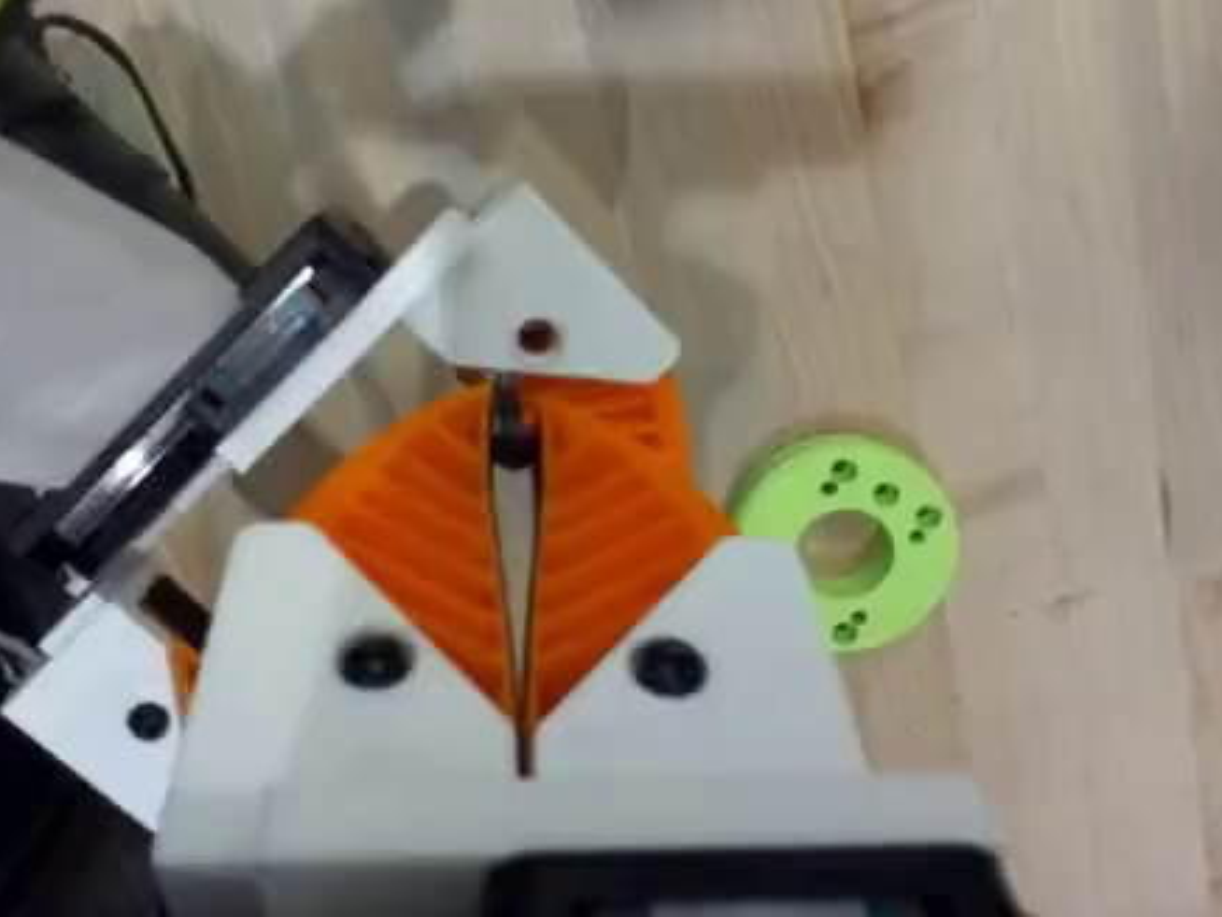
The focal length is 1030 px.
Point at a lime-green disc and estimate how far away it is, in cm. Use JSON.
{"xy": [819, 478], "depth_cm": 39.3}
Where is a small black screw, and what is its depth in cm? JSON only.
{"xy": [147, 719], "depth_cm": 24.5}
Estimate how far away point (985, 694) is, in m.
0.434
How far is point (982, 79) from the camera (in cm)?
36.9
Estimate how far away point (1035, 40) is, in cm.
36.5
